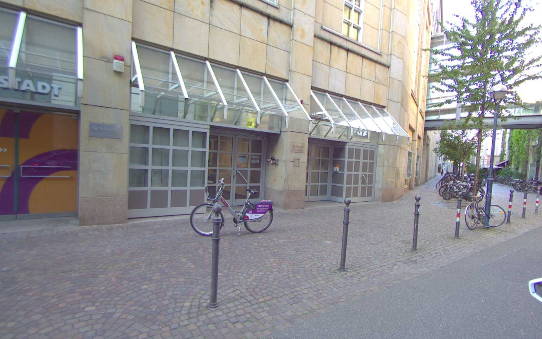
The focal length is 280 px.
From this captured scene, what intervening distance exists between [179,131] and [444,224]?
25.1 ft

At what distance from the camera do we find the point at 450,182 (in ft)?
47.0

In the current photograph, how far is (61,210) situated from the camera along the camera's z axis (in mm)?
6264

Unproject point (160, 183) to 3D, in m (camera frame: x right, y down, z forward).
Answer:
(-2.81, 0.29, 6.96)

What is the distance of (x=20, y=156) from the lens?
582 centimetres

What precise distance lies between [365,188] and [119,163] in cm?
929

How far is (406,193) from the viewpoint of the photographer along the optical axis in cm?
1479

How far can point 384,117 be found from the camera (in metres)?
11.6

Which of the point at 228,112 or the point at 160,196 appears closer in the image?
the point at 228,112

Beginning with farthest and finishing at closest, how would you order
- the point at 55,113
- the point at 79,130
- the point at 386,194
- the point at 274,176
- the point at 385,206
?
the point at 386,194, the point at 385,206, the point at 274,176, the point at 55,113, the point at 79,130

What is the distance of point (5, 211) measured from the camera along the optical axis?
226 inches

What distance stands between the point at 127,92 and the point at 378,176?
9.75 m

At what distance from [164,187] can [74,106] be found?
2.46 meters

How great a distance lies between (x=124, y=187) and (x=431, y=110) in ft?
82.9

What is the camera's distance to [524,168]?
33200 millimetres

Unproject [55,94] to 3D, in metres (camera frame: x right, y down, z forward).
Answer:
(-4.31, -1.46, 5.49)

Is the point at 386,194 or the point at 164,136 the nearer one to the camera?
the point at 164,136

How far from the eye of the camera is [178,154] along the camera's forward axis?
720 cm

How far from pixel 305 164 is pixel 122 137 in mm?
6486

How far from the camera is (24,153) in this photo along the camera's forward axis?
19.2ft

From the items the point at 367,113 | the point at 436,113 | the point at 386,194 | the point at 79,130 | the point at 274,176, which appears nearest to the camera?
the point at 79,130

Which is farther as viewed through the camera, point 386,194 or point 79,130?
point 386,194

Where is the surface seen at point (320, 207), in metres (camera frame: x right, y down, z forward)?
(1.59, 1.15, 9.25)
